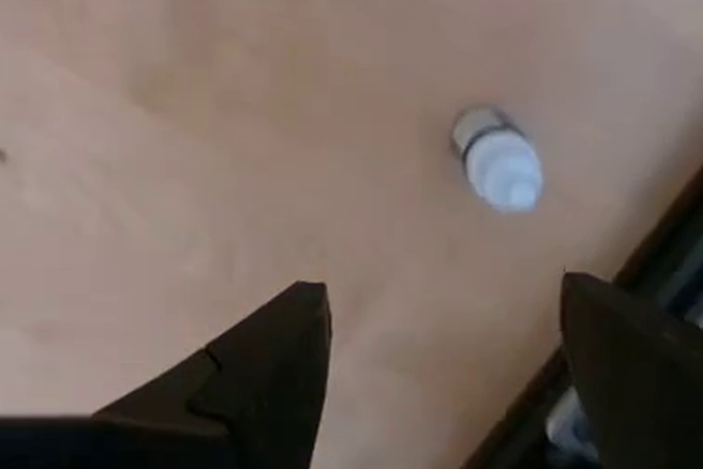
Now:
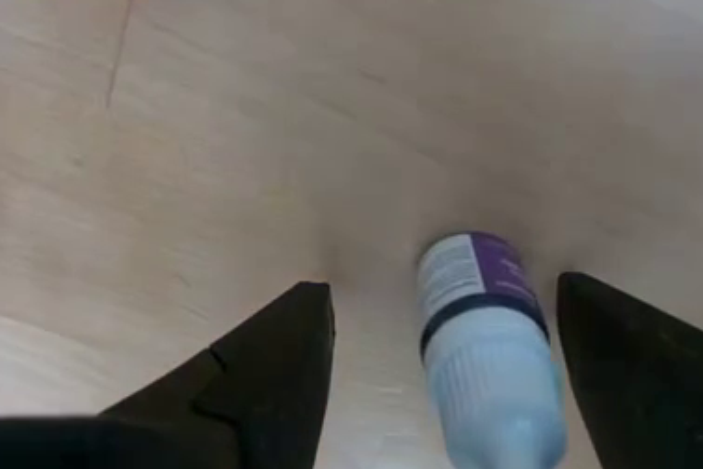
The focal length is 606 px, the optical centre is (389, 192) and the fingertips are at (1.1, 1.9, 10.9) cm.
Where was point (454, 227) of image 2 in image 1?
[481, 101]
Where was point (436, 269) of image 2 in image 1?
[474, 117]
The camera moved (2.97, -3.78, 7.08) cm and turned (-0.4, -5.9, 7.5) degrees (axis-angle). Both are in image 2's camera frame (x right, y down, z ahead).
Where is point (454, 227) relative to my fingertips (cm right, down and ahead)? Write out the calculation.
Same point in image 1: (481, 101)
Lens distortion: small
Without the rotation = (481, 101) rotated by (0.4, 5.9, -7.5) degrees = (533, 79)
Disparity in y = 79 − 227 = -148 px
Pixels from centre = 79 − 192 = -113 px
Depth = (focal length × move down − pixels from centre × move ahead) ÷ disparity = (606 × (-3.78) − (-113) × 7.08) ÷ (-148) = (-2290.68 − (-800.04)) ÷ (-148) = -1490.64 ÷ (-148) = 10.1 cm
Right of the camera = (x − centre x) × depth ÷ focal length = (454 − 389) × 10.1 ÷ 606 = 1.1 cm
Down from the camera = (y − centre y) × depth ÷ focal length = (227 − 192) × 10.1 ÷ 606 = 0.6 cm
From the fingertips = (right, down, depth) − fingertips = (1.1, 0.6, 10.1) − (1.1, 1.9, 10.9) = (0.0, -1.3, -0.8) cm
Is that point where the fingertips would close? maybe
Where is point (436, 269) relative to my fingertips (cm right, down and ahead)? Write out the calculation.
Same point in image 1: (474, 117)
Lens distortion: small
Without the rotation = (474, 117) rotated by (0.4, 5.9, -7.5) degrees = (528, 96)
Disparity in y = 96 − 269 = -173 px
Pixels from centre = 96 − 192 = -96 px
Depth = (focal length × move down − pixels from centre × move ahead) ÷ disparity = (606 × (-3.78) − (-96) × 7.08) ÷ (-173) = (-2290.68 − (-679.68)) ÷ (-173) = -1611 ÷ (-173) = 9.3 cm
Right of the camera = (x − centre x) × depth ÷ focal length = (436 − 389) × 9.3 ÷ 606 = 0.7 cm
Down from the camera = (y − centre y) × depth ÷ focal length = (269 − 192) × 9.3 ÷ 606 = 1.2 cm
From the fingertips = (right, down, depth) − fingertips = (0.7, 1.2, 9.3) − (1.1, 1.9, 10.9) = (-0.4, -0.7, -1.6) cm
Is that point where the fingertips would close? maybe
